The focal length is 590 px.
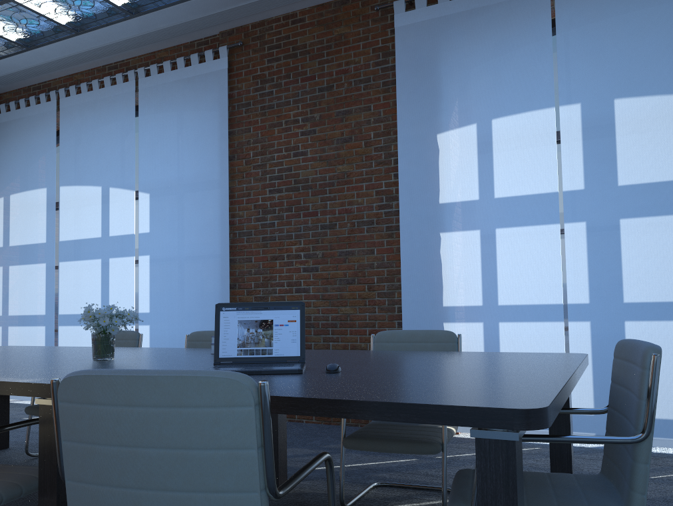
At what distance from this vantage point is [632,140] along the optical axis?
441cm

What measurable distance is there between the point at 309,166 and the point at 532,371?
12.7ft

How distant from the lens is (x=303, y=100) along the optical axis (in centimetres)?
579

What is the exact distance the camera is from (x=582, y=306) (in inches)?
176

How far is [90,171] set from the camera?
6.89 meters

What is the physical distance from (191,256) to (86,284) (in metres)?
1.55

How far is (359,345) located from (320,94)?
7.91 feet

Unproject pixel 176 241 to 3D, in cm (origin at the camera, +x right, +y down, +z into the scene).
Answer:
(-170, -12, 625)

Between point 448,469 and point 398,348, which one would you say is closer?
point 398,348

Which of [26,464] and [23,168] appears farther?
[23,168]

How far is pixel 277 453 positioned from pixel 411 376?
5.62 ft

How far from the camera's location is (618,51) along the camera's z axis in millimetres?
4507

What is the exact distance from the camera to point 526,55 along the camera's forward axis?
4.81 m

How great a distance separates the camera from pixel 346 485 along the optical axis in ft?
11.5

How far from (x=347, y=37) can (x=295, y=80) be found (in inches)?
25.3

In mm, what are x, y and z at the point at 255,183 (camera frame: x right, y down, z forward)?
(-816, -694, 5959)

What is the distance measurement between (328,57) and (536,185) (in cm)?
235

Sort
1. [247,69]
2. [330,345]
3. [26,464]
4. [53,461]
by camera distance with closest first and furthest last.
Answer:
[53,461]
[26,464]
[330,345]
[247,69]

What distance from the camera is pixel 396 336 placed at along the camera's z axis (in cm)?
357

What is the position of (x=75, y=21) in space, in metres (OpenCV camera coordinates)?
(-2.63, -2.34, 6.05)

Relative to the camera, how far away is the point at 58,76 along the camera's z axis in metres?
7.37

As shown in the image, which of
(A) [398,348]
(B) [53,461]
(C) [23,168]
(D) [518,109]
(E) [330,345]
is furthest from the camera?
(C) [23,168]

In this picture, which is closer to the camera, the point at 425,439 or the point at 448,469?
the point at 425,439
